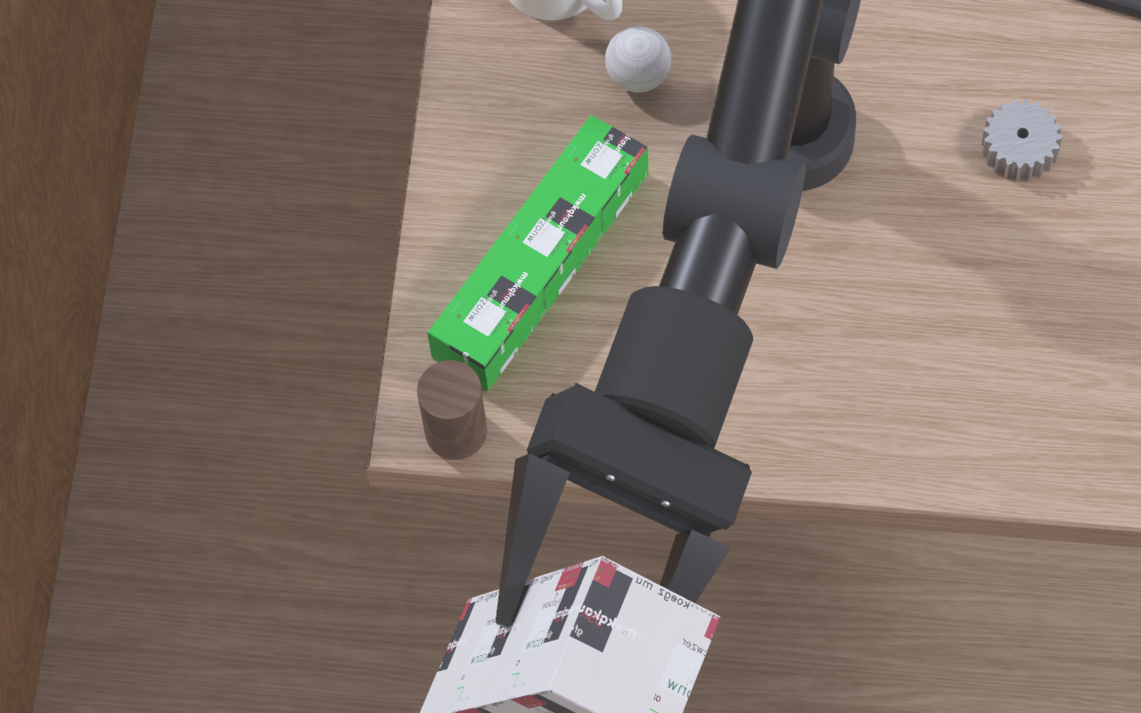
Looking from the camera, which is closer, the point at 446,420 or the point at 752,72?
the point at 752,72

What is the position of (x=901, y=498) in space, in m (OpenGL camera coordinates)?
(0.203, -0.087, -2.102)

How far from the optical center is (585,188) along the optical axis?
7.071 ft

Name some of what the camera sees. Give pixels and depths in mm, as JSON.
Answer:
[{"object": "cylinder", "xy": [452, 409], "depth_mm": 2068}, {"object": "gear", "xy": [1021, 140], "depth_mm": 2179}]

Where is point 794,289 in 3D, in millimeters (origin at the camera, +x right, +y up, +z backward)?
(142, 43, -2163)

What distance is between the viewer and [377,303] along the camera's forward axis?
117.65 inches

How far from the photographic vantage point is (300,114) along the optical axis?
3.07 m

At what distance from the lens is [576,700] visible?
66.90 inches

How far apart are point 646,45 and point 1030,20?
0.26m

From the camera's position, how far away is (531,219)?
7.046 feet

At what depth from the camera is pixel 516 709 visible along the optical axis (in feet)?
5.78

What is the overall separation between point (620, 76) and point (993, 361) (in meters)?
0.30

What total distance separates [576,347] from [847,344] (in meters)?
0.17

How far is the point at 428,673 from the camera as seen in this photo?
284.5 cm

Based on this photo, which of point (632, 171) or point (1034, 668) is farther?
point (1034, 668)

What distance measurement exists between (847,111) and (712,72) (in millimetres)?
104

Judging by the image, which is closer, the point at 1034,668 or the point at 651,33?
the point at 651,33

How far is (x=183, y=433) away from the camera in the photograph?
2944 millimetres
